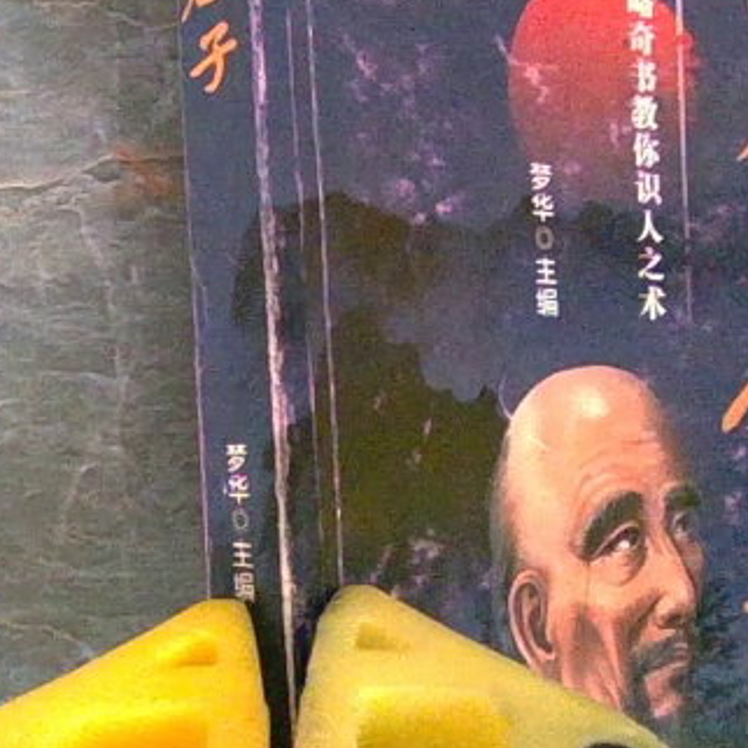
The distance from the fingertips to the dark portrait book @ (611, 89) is 9 cm.
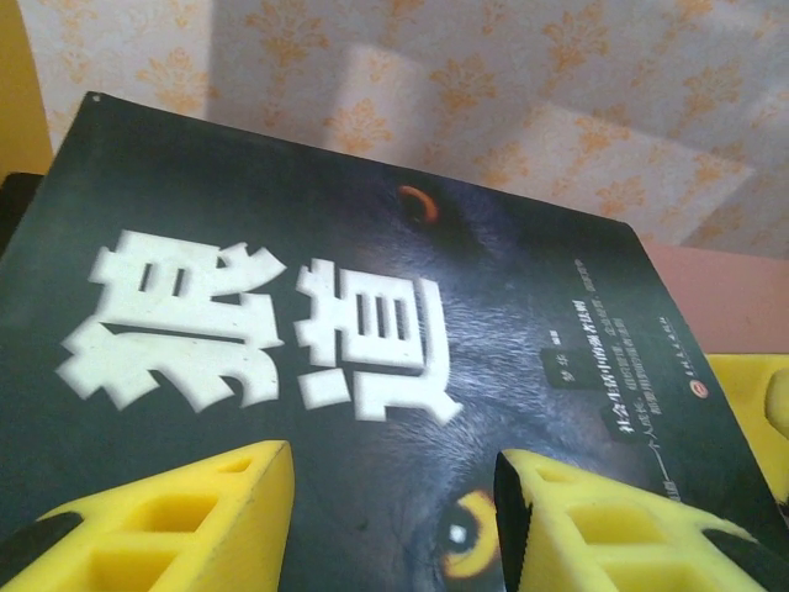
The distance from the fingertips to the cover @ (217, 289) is 6 cm.
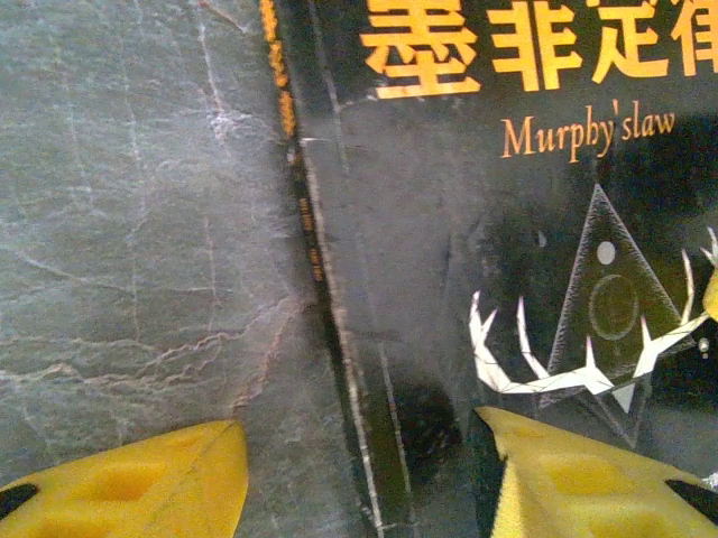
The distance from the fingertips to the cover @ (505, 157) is 7 cm.
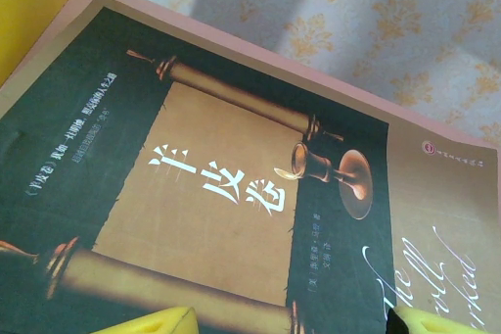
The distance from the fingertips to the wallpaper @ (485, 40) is 43 cm.
